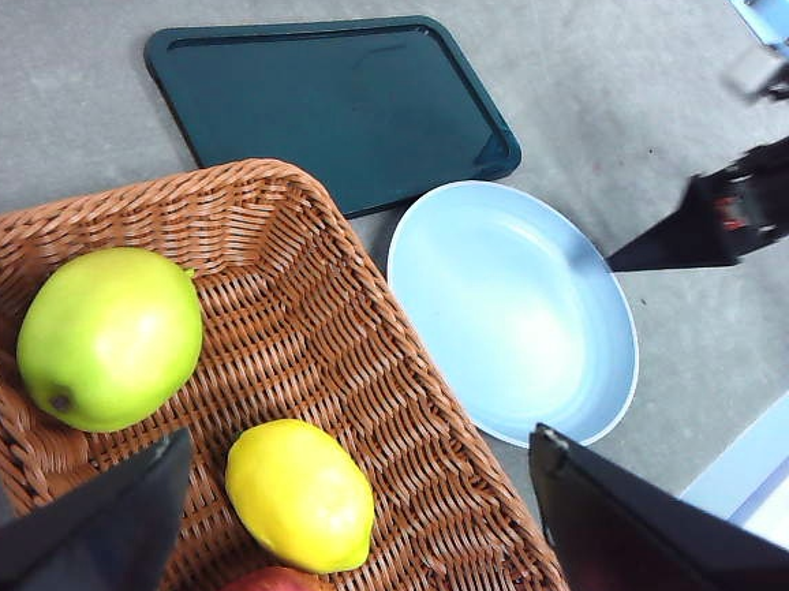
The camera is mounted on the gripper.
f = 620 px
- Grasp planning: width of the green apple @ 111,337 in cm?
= 7.2
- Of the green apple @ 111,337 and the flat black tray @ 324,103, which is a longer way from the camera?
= flat black tray
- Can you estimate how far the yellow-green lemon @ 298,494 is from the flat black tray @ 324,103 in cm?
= 30.3
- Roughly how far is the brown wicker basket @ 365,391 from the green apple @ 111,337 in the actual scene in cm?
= 14.3
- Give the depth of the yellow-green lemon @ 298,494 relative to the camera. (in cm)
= 26.6
